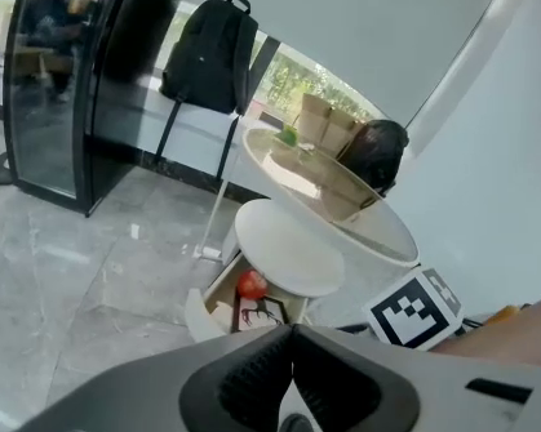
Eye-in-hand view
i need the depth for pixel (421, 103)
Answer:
Its depth is about 970 millimetres.
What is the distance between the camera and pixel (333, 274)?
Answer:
652 millimetres or so.
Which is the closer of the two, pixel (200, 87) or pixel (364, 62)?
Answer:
Looks like pixel (200, 87).
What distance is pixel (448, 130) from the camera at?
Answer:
About 840 millimetres from the camera.
